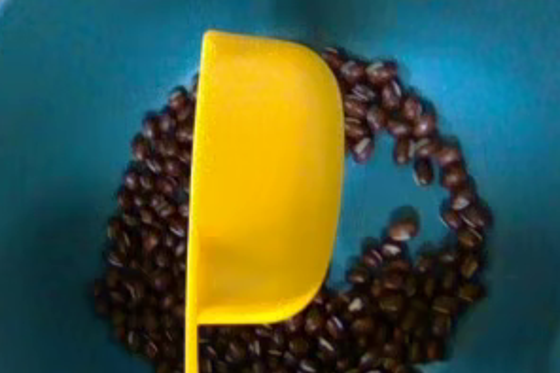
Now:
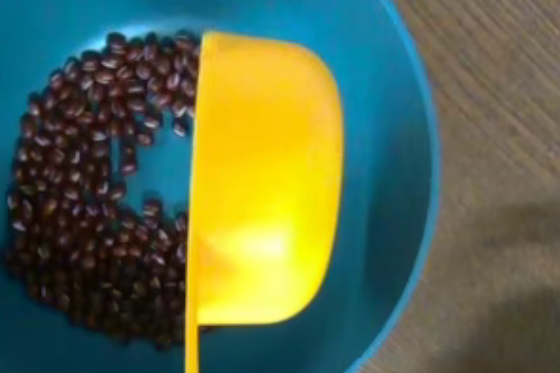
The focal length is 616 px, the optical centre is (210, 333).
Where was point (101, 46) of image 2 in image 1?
hidden
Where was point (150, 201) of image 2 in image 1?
hidden
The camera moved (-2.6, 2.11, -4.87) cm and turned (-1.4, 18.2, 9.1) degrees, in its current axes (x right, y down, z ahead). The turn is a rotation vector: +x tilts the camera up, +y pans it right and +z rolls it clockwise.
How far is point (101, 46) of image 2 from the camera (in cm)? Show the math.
In image 1: hidden, so can't triangulate
Estimated depth ≈ 23.3 cm
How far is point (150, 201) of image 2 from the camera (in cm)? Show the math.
In image 1: hidden, so can't triangulate
Estimated depth ≈ 24.4 cm
